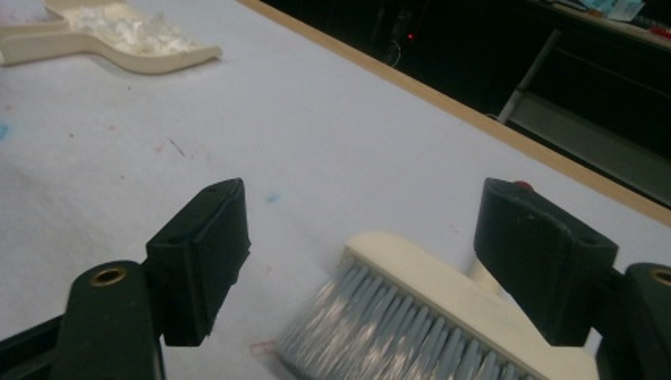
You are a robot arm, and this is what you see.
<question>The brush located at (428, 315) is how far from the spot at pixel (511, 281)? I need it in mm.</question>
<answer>110</answer>
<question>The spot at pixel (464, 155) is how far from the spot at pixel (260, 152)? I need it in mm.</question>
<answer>205</answer>
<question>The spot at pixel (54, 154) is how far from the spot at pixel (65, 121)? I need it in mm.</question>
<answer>41</answer>
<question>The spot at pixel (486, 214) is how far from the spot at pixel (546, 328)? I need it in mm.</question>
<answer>30</answer>
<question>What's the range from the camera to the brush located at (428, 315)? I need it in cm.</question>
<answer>18</answer>
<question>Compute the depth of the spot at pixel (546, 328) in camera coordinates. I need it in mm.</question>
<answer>74</answer>
